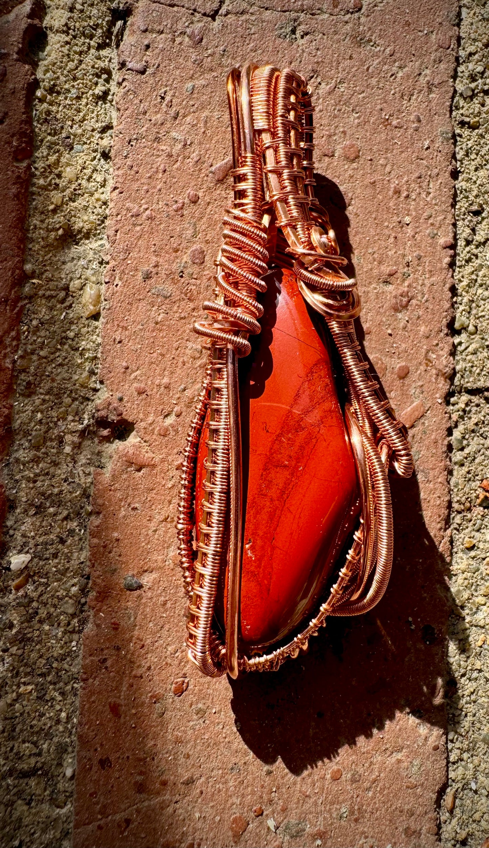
**How long is the red jasper stone please? Round it.**
Looks like 2 inches.

**How wide does the hand have to open to take the wire-wrapped pendant? Round it.**
1 inch, roughly.

**Depth to the wire-wrapped pendant, please. Round it.**
Somewhere near 5 inches.

**Actual length of the wire-wrapped pendant, please. Round it.**
About 3 inches.

